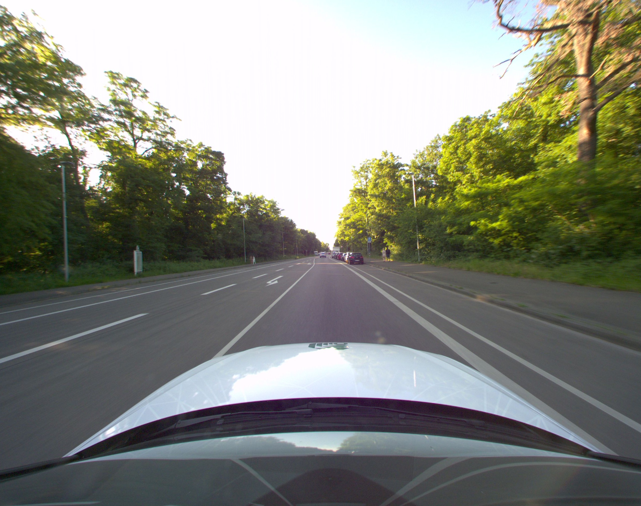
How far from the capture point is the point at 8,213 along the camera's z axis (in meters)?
11.8

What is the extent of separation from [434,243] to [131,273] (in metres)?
27.7

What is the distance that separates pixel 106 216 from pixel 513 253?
36775 mm

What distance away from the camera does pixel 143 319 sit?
595cm

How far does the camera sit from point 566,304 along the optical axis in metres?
5.82

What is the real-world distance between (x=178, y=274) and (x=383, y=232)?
28.3m

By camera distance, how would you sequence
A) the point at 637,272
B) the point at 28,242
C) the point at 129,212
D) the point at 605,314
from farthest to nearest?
1. the point at 129,212
2. the point at 28,242
3. the point at 637,272
4. the point at 605,314

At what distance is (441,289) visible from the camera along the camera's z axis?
31.0ft

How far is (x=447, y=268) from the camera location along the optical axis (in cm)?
1585

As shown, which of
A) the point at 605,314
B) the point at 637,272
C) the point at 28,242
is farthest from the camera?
the point at 28,242

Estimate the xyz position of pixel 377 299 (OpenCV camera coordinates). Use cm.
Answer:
(171, 152, 775)

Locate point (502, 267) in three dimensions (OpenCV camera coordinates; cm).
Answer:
(873, 78, 1180)

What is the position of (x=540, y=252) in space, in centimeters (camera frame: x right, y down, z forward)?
(1002, 4, 1116)

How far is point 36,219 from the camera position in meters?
13.2

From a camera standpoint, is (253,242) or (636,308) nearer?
(636,308)

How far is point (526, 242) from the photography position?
1369 cm

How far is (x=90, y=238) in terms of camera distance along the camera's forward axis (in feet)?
80.0

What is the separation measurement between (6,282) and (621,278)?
29.4 metres

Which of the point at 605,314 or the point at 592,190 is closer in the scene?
the point at 605,314

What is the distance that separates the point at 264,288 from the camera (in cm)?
1046

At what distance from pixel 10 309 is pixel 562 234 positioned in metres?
24.1

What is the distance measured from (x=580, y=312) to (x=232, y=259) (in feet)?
152

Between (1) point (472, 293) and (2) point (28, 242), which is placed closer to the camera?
(1) point (472, 293)
